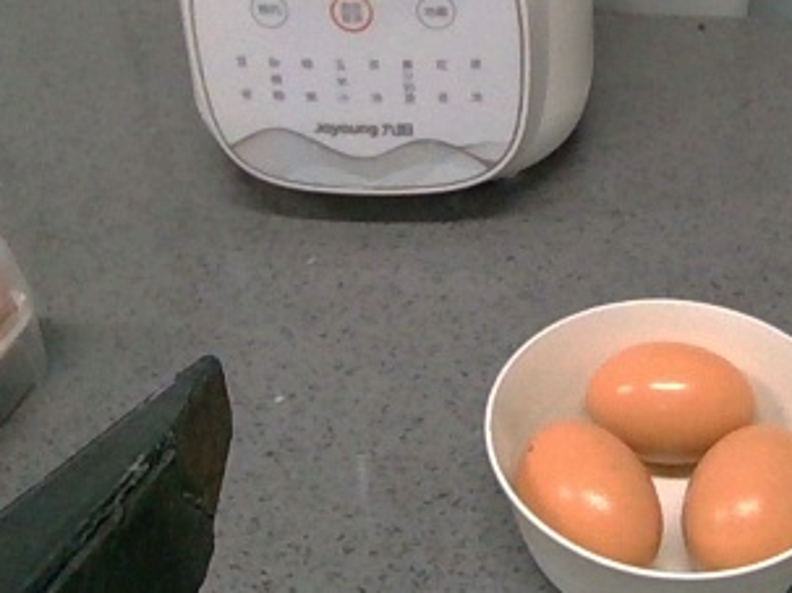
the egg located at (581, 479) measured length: 4.8 centimetres.
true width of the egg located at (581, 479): 3.3 centimetres.
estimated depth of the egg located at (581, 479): 31.4 centimetres.
